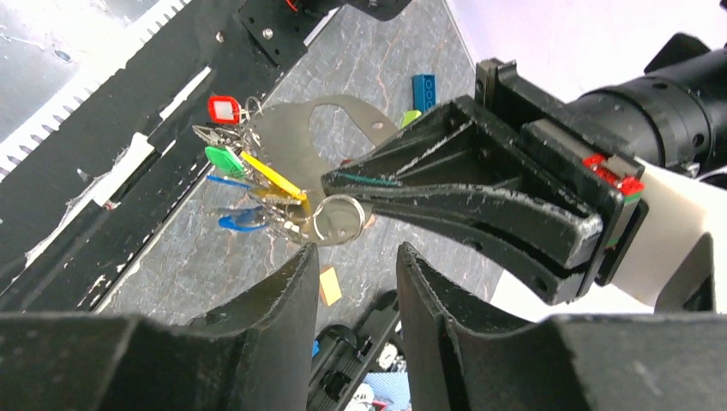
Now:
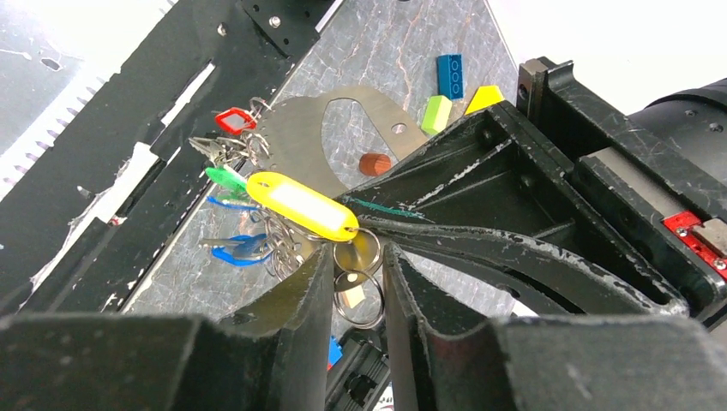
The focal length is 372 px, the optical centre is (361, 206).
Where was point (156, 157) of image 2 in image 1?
[152, 147]
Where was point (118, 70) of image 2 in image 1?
[124, 66]
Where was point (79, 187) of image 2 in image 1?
[78, 170]
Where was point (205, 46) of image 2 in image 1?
[204, 50]
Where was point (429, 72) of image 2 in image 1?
[406, 89]
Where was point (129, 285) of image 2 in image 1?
[118, 268]
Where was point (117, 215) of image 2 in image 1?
[111, 200]
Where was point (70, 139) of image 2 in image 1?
[74, 124]
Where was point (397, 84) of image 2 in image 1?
[376, 98]
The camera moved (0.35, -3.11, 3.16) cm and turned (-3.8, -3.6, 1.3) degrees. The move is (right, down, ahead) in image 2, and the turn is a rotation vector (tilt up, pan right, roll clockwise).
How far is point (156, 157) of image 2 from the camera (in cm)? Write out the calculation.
Match in image 1: (152, 147)
Lens distortion: small
Corrected for the turn = (152, 147) rotated by (3.8, 3.6, -1.3) degrees = (178, 128)
Disparity in y = 128 − 157 = -29 px
Pixels from centre = 128 − 206 = -78 px
Depth = (focal length × move down − pixels from centre × move ahead) ÷ disparity = (372 × (-3.11) − (-78) × 3.16) ÷ (-29) = (-1156.92 − (-246.48)) ÷ (-29) = -910.44 ÷ (-29) = 31.4 cm
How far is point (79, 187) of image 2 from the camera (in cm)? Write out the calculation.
Match in image 1: (78, 170)
Lens distortion: small
Corrected for the turn = (78, 170) rotated by (3.8, 3.6, -1.3) degrees = (110, 153)
Disparity in y = 153 − 187 = -34 px
Pixels from centre = 153 − 206 = -53 px
Depth = (focal length × move down − pixels from centre × move ahead) ÷ disparity = (372 × (-3.11) − (-53) × 3.16) ÷ (-34) = (-1156.92 − (-167.48)) ÷ (-34) = -989.44 ÷ (-34) = 29.1 cm
